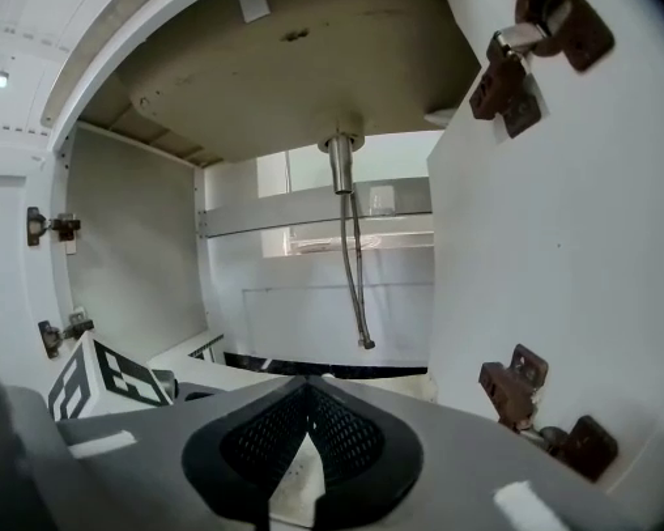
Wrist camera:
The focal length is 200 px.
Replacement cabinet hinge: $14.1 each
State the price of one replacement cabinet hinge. One replacement cabinet hinge costs $14.1.
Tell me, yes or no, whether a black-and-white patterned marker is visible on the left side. Yes, it is.
How far away does the drain pipe at pixel <344, 166> sit from the point where this was shot, in cm? approx. 27.6 cm
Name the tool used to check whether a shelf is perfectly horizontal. A spirit level.
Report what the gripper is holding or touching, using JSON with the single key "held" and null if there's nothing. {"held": null}
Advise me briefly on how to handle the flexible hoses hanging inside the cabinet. Move them gently, without kinking or pulling.
